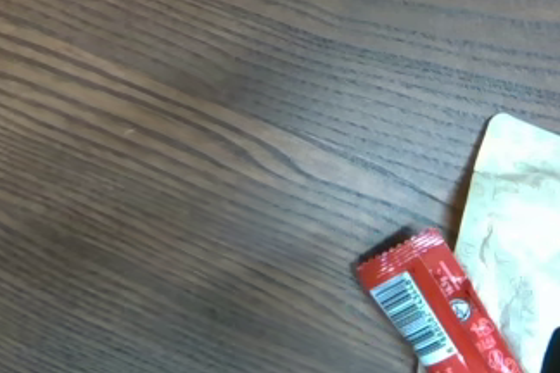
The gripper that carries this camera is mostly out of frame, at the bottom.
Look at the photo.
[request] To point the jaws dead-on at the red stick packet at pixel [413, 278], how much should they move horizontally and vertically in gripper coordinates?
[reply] Move the gripper 6.5 centimeters right and 5.7 centimeters down.
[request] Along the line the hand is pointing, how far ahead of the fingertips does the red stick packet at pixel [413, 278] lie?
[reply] 9.5 centimeters in the pointing direction.
